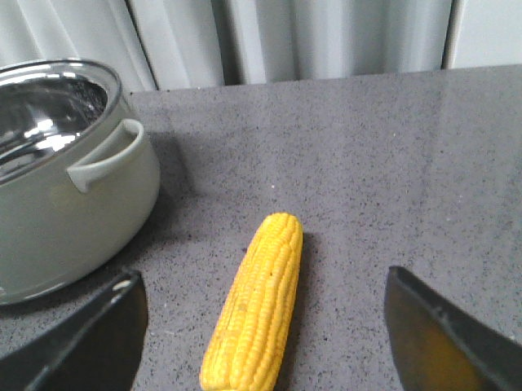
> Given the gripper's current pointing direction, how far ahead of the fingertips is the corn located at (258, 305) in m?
about 0.132m
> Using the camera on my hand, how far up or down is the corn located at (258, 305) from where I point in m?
down 0.103m
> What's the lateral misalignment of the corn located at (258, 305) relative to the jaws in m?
left 0.003m
